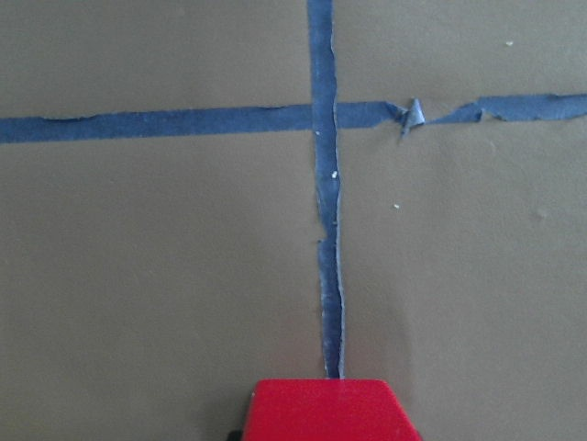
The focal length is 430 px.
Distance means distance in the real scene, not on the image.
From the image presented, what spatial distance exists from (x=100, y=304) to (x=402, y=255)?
0.392ft

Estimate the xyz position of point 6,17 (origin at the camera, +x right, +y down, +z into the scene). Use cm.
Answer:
(-11.5, -8.2, 16.9)

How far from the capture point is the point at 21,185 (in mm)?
168

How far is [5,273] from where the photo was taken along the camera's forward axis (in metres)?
0.17

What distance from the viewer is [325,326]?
166mm

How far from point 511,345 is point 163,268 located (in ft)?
0.45

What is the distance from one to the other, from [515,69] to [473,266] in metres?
0.08

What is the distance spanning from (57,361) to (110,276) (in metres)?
0.04

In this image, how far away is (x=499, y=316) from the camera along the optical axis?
0.542ft

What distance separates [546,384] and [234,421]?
0.12m

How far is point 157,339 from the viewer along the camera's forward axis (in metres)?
0.17

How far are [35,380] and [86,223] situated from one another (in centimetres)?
6.5

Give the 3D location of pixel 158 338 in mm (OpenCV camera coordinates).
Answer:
(-53, 45, 167)

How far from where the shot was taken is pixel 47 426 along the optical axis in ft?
0.55

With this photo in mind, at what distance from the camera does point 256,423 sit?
0.413 feet

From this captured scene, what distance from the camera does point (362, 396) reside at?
146 mm

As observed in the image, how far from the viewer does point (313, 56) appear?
0.547ft

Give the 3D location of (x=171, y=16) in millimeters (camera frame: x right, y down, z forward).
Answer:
(-48, -81, 168)
